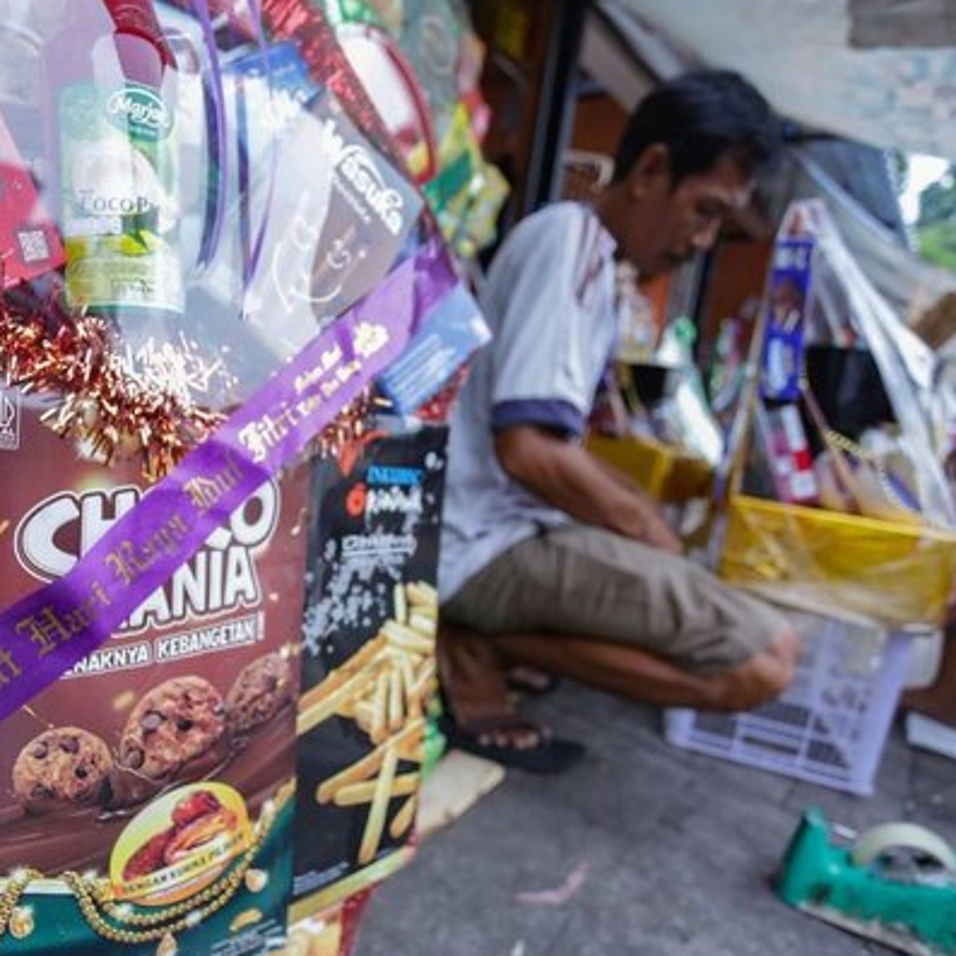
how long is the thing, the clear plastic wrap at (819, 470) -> 0.57 m
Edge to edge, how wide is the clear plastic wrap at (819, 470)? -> 0.29 m
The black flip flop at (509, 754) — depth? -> 1.25 m
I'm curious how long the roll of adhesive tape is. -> 0.11 m
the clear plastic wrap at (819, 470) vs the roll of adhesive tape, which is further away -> the clear plastic wrap
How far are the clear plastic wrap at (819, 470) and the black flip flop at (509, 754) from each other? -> 0.57 m
